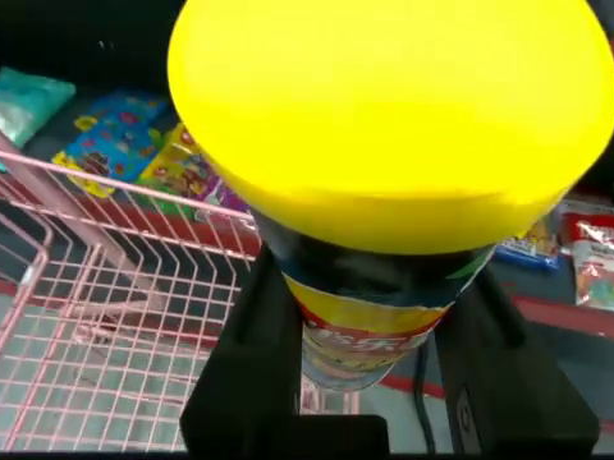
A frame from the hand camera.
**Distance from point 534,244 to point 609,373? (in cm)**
60.7 centimetres

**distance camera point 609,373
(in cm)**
97.4 centimetres

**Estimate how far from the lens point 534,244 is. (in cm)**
64.2 centimetres

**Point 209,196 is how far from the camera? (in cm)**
66.7 centimetres

